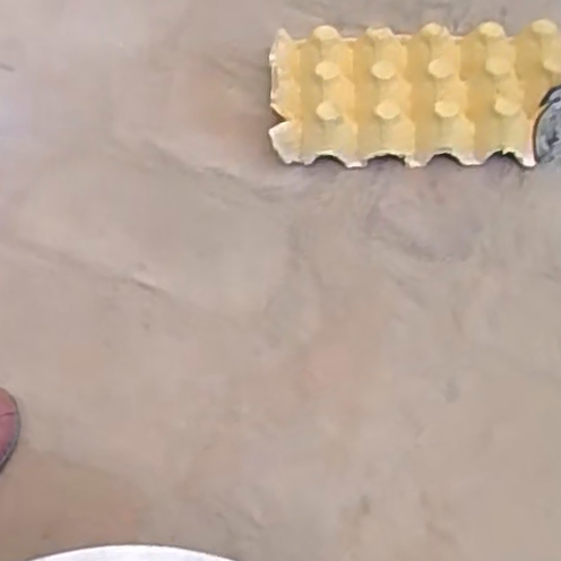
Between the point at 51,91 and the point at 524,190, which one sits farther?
the point at 51,91

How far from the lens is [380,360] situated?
22.50 inches

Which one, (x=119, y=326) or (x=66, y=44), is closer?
(x=119, y=326)

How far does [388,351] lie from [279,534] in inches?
6.06

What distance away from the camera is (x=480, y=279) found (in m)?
0.612

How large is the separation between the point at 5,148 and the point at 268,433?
0.362 metres

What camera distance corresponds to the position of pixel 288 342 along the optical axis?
58.2 cm

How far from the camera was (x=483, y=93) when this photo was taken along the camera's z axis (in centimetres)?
67.2

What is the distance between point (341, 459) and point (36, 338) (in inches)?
9.71

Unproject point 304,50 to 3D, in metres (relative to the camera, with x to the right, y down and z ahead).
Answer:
(0.022, -0.206, 0.697)

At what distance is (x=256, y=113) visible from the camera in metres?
0.709

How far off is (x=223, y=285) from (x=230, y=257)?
0.028 metres

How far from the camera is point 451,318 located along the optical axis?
591mm

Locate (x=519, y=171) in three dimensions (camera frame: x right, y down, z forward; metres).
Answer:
(0.203, -0.092, 0.663)

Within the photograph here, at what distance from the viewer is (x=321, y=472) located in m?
0.529

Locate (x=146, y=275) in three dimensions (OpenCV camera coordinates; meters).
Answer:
(-0.105, -0.004, 0.612)

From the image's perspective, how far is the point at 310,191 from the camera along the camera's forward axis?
0.664 metres

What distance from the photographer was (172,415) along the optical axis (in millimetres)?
554

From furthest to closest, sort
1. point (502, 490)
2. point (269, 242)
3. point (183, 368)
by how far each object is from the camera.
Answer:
1. point (269, 242)
2. point (183, 368)
3. point (502, 490)

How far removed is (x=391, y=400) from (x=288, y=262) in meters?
0.142

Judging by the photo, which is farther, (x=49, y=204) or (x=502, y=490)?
(x=49, y=204)

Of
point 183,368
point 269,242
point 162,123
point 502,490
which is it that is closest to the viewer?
point 502,490

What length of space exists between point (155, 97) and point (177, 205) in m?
0.125
